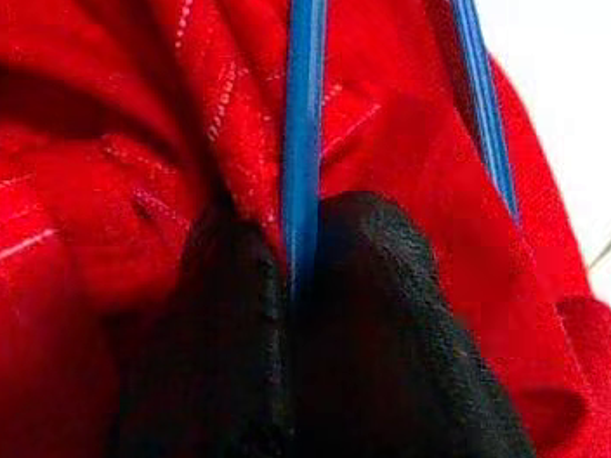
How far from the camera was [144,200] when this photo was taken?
90 millimetres

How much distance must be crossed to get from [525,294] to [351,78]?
3.8 centimetres

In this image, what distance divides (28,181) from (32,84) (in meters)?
0.017

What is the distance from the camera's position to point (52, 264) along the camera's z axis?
0.079m

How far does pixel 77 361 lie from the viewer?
0.078 meters

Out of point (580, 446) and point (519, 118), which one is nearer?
point (580, 446)

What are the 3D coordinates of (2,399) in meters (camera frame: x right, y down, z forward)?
(-0.032, 0.018, 0.074)

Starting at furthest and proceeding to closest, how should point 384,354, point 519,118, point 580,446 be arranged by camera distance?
point 519,118, point 580,446, point 384,354

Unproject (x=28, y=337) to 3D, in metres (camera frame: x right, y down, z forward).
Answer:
(-0.030, 0.012, 0.076)

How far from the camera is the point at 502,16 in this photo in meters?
0.210

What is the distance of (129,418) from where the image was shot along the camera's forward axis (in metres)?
0.065

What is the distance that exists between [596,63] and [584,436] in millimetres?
163

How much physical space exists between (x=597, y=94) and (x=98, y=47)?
0.594 feet

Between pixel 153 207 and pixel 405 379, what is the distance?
0.041 meters

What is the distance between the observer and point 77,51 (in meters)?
0.089

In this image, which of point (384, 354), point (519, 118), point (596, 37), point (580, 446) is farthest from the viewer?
point (596, 37)

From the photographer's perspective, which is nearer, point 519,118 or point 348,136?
point 348,136

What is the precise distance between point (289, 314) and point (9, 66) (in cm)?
5.1

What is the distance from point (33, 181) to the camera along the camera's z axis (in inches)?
3.37

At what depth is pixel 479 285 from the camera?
0.099 metres

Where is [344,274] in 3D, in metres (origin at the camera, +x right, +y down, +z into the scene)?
(0.004, 0.005, 0.076)

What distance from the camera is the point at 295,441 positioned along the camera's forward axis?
0.211ft

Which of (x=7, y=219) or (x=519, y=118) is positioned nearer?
(x=7, y=219)
